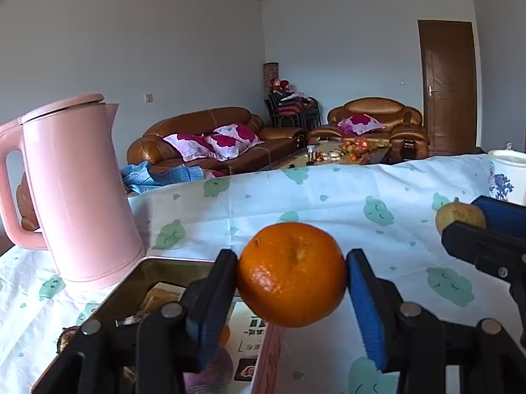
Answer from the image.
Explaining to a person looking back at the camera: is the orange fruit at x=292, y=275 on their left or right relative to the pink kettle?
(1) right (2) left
2
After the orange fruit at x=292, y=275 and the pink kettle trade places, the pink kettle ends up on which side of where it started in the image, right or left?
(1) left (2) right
2
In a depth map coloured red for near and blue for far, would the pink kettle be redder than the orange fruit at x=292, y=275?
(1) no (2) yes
1
